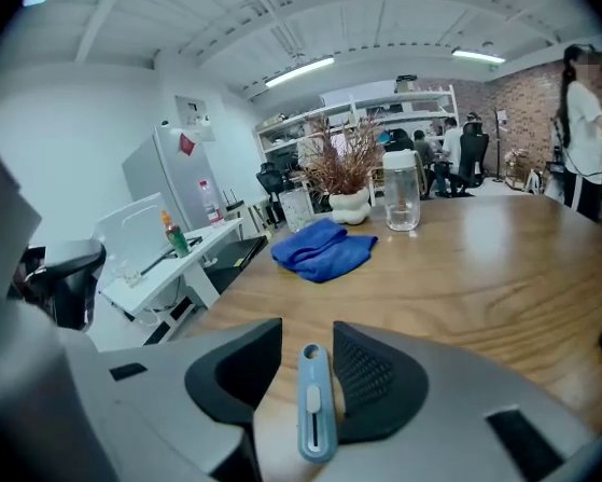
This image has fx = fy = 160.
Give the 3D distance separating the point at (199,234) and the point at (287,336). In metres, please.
0.78
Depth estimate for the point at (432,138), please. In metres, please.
2.15
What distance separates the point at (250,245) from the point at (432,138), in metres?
3.48
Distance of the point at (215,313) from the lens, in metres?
0.26
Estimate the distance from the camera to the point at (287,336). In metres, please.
0.19
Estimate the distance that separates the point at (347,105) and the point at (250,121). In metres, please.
2.01
